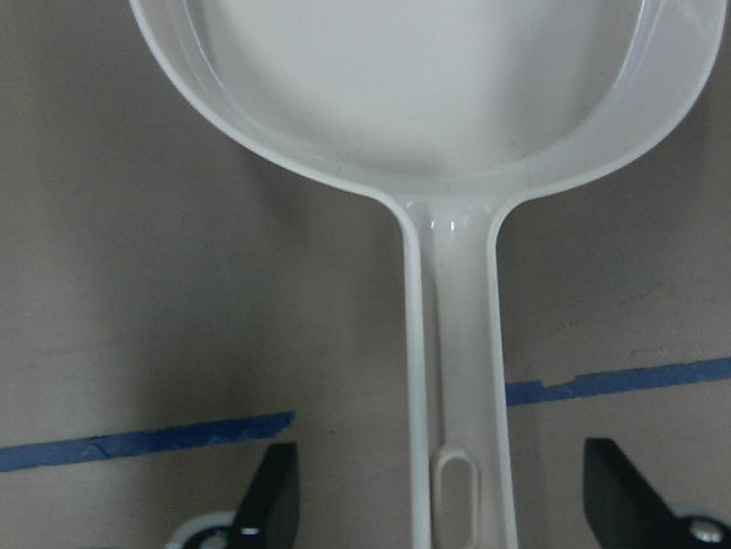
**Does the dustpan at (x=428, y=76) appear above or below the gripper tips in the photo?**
Above

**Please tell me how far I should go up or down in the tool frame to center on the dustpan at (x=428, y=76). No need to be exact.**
Up 0.13 metres

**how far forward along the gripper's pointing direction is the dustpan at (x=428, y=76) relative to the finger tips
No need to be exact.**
Around 0.10 metres

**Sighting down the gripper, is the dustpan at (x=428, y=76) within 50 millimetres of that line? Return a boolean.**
False

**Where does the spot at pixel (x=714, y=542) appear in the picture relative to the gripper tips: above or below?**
Below

